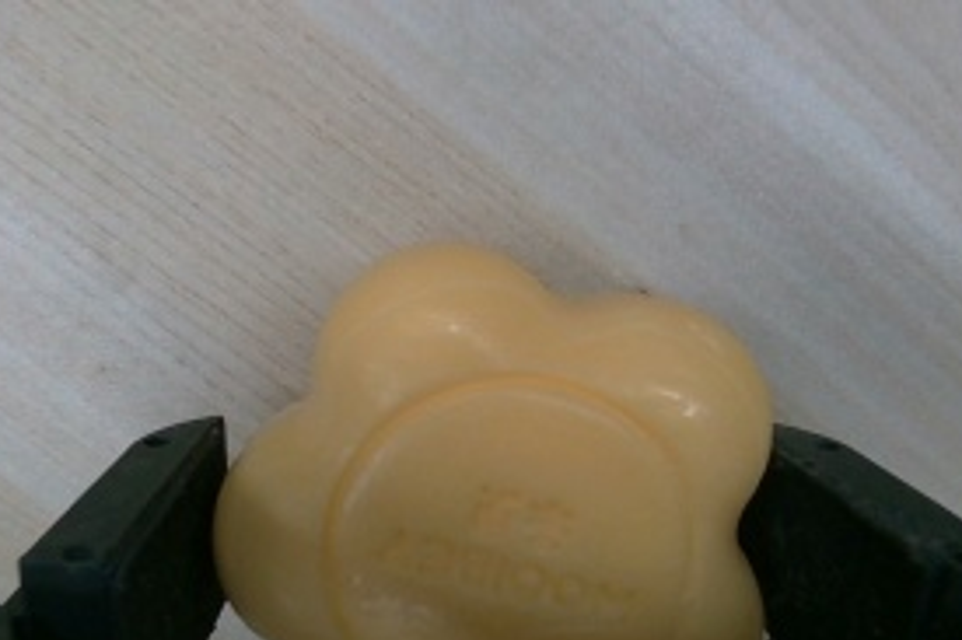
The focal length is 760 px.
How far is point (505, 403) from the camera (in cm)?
6.8
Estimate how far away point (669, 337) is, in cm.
7.1
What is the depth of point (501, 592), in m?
0.07
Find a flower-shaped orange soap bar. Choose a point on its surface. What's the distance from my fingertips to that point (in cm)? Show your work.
Where the fingertips would meet: pixel (471, 463), depth ≈ 11.2 cm
Flower-shaped orange soap bar: pixel (481, 505), depth ≈ 6.8 cm
Ahead = object depth − fingertip depth = 6.8 − 11.2 = -4.4 cm
Right of the fingertips ≈ -0.3 cm
Down from the fingertips ≈ 0.1 cm
Distance = √(ahead² + right² + down²) = √((-4.4)² + (-0.3)² + 0.1²) = 4.4 cm
